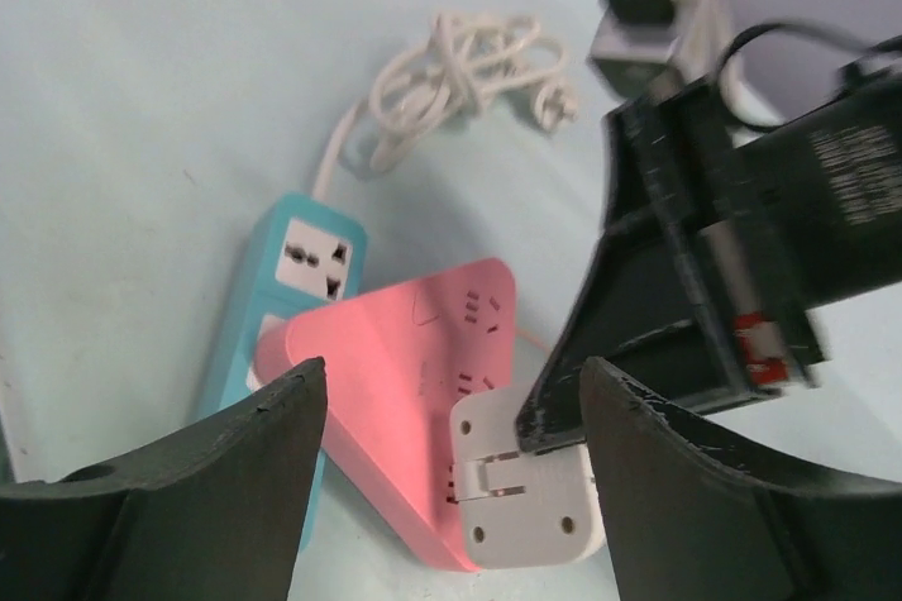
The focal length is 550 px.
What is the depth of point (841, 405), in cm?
37.6
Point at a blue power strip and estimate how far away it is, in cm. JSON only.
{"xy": [302, 265], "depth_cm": 25.6}
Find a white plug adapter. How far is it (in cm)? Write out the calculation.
Pixel: (526, 500)
Edges: (504, 387), (539, 564)
Span in pixels = √((539 - 504)² + (564 - 387)²) = 180 px
True span ≈ 6.4 cm
Distance = focal length · true span / span in pixels = 550 · 6.4 / 180 = 19.6 cm
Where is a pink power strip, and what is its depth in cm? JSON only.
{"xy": [411, 342], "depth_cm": 24.1}
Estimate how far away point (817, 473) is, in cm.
7.1
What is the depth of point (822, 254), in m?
0.151
